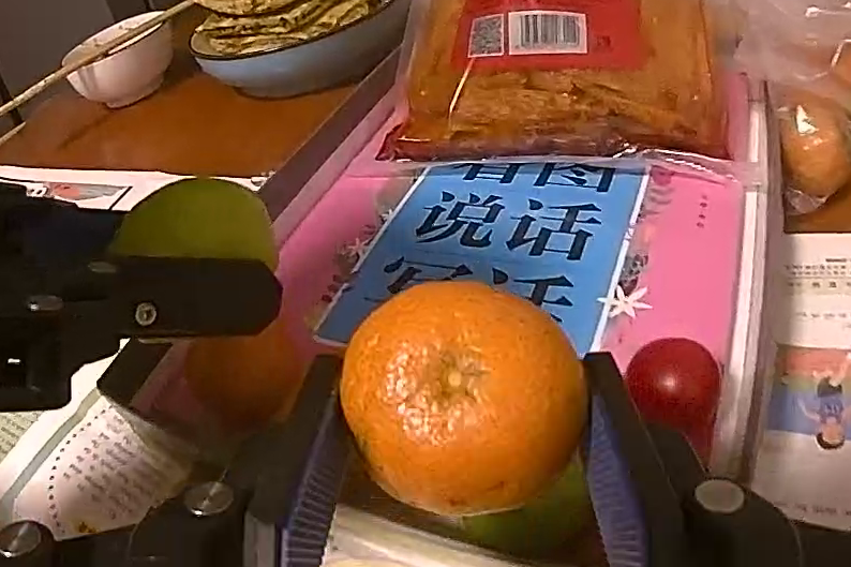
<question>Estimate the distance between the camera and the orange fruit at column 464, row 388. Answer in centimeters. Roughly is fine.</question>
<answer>The orange fruit at column 464, row 388 lies at roughly 9 centimetres from the camera.</answer>
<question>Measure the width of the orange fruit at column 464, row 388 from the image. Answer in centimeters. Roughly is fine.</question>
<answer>A gripper closing on the orange fruit at column 464, row 388 needs an opening of about 4 centimetres.</answer>
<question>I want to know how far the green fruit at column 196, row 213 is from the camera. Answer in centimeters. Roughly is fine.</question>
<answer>The range from the camera to the green fruit at column 196, row 213 is 16 centimetres.</answer>
